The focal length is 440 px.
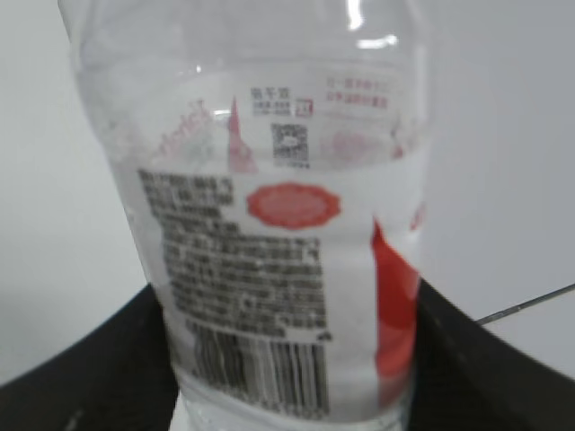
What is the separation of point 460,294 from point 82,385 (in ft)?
0.879

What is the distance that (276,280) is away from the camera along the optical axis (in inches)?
2.84

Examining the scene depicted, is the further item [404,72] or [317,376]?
[404,72]

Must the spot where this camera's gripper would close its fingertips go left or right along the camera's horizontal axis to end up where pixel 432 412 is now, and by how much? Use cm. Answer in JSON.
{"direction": "right", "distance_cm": 2.7}

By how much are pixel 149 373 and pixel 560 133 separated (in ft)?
0.967

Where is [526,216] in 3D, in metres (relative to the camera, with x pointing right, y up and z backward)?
(0.155, -0.012, -0.289)

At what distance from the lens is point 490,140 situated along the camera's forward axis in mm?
293

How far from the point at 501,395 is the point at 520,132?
0.875 feet

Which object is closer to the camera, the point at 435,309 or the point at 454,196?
the point at 435,309

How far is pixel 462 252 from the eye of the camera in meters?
0.293

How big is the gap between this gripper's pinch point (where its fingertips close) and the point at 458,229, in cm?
20.8

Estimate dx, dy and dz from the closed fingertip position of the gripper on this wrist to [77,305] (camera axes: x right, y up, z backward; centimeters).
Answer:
(-15.8, -5.5, -21.3)

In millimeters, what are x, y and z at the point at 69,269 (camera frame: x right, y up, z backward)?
(-165, -53, -334)

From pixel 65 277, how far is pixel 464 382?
332mm

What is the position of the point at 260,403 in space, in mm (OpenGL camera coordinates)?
(-5, -39, -86)

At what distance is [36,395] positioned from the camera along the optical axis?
2.59 inches

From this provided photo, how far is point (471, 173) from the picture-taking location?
0.970 ft

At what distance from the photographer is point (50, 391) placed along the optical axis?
67 millimetres

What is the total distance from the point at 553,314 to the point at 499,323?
0.034 meters

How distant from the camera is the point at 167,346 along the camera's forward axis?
9.6 centimetres

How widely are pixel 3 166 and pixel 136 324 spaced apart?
1.041 ft

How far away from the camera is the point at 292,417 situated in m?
0.085

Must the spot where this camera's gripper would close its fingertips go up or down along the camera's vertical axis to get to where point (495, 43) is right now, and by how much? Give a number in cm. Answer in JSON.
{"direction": "up", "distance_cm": 12.8}

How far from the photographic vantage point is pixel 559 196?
0.287 metres

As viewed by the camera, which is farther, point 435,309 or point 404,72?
point 404,72
